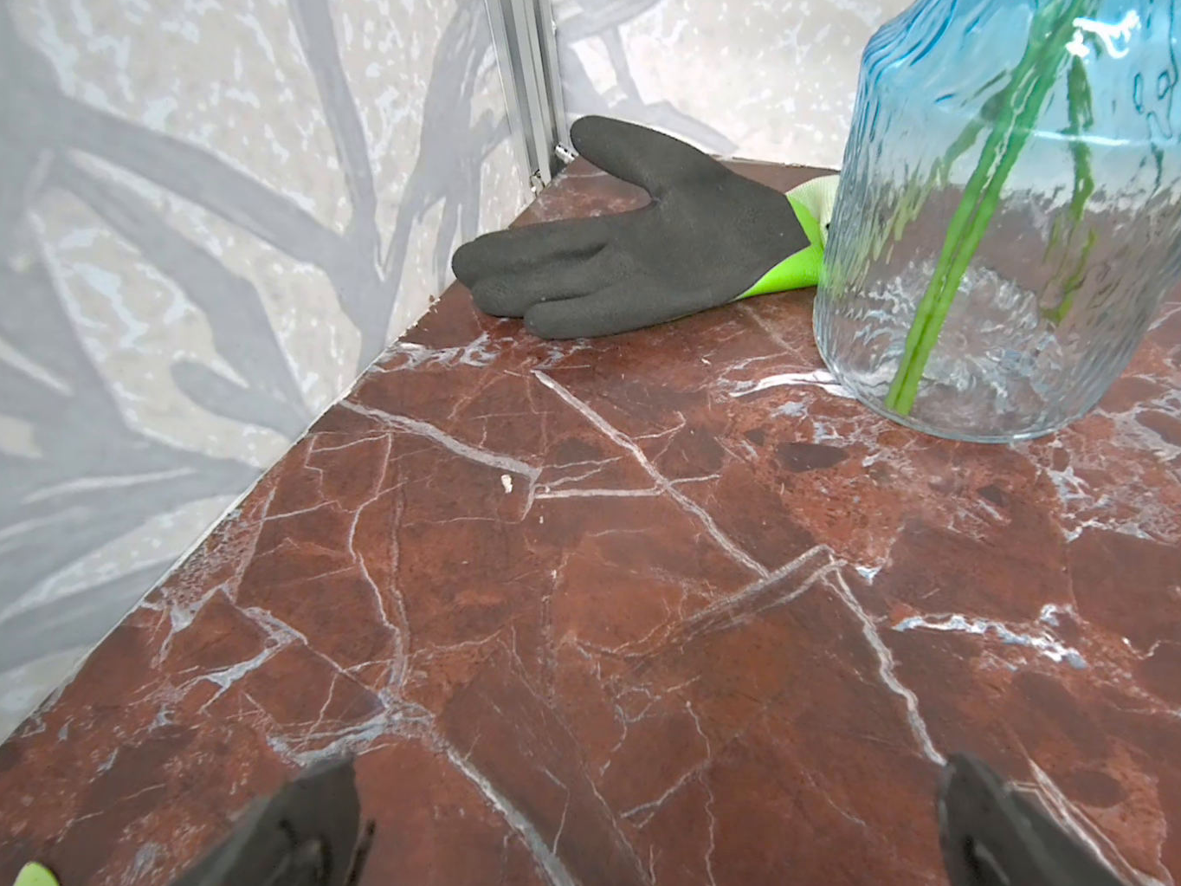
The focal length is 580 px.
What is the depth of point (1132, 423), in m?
0.237
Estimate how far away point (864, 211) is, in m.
0.216
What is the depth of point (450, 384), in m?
0.273
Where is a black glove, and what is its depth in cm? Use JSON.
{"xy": [609, 274], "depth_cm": 28.8}
